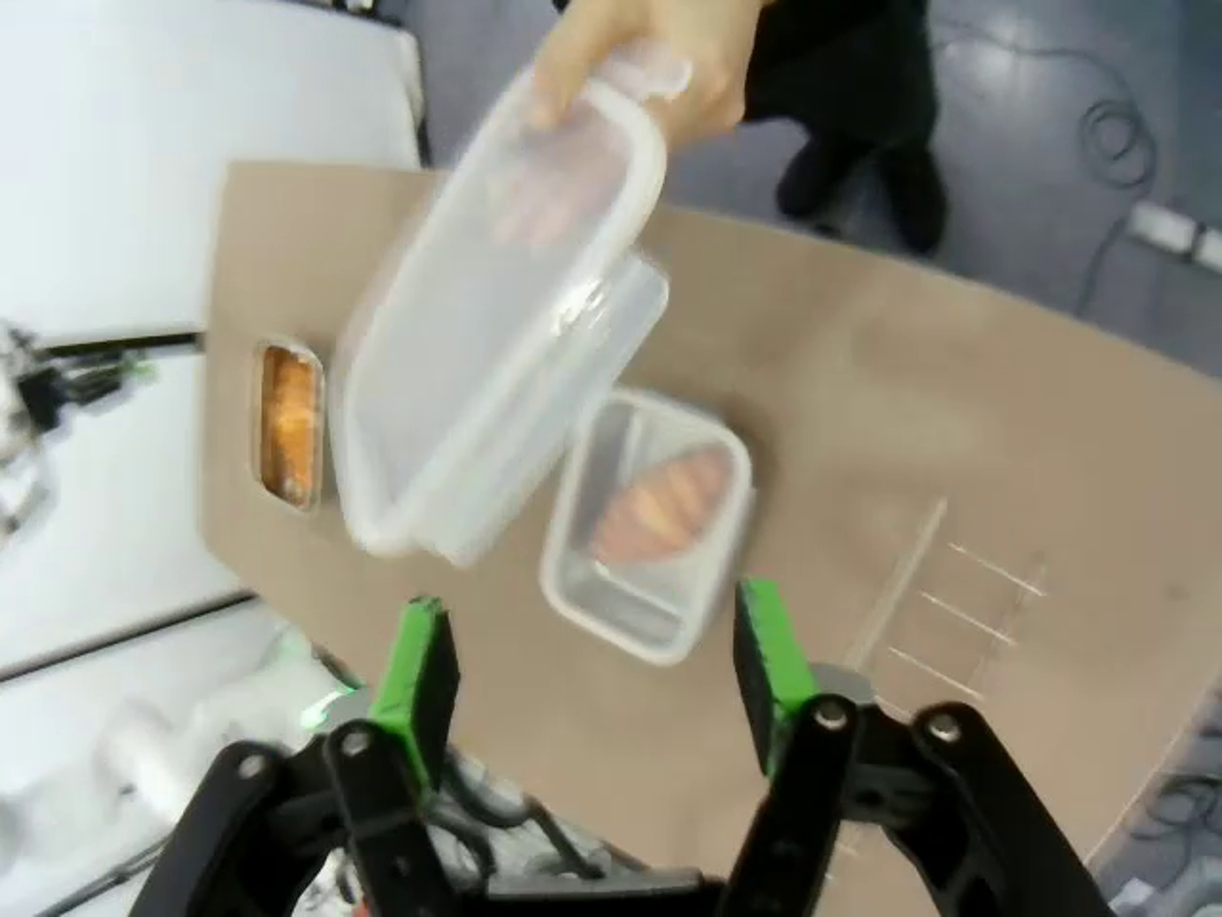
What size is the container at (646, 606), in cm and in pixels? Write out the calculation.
Actual size ≈ 20.4 cm
Edges: (613, 642), (681, 403)
Apparent size = √((681 − 613)² + (642 − 403)²) = 248 px
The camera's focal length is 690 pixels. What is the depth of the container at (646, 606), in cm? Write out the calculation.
Distance from the camera = focal length × actual size / apparent size = 690 × 20.4 / 248 = 56.8 cm
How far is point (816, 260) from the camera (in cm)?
46.8
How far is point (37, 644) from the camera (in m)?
1.24
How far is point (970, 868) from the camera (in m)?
0.08
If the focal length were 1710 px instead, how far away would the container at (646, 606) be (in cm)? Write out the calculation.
Distance from the camera = focal length × actual size / apparent size = 1710 × 20.4 / 248 = 140.7 cm
